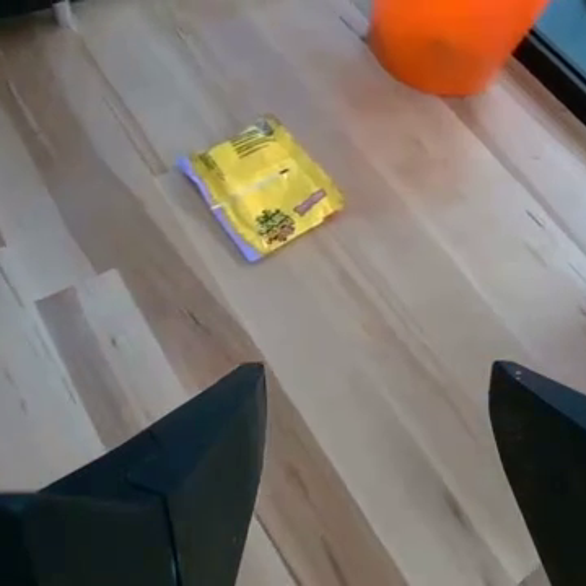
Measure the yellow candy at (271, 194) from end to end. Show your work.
Actual size ≈ 7.5 cm
Edge pixels: (231, 139), (300, 234)
Size in the image = √((300 - 231)² + (234 - 139)²) = 117 px
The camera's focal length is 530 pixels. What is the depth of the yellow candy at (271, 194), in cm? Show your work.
Depth = focal length × actual size / size in the image = 530 × 7.5 / 117 = 34.0 cm
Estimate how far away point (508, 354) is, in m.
0.309
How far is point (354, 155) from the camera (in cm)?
36.1
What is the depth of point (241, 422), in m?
0.083
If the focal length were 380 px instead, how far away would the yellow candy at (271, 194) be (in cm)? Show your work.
Depth = focal length × actual size / size in the image = 380 × 7.5 / 117 = 24.4 cm
